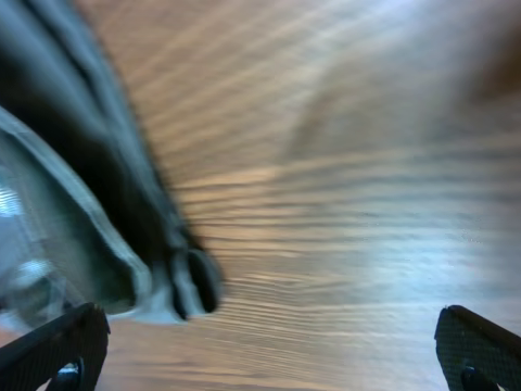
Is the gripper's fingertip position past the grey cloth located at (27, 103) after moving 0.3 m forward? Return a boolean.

True

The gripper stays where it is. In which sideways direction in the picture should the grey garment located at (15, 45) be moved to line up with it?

right

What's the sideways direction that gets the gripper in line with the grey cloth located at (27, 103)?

left

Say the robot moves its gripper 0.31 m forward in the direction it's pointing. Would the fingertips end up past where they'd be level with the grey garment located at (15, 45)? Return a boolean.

True

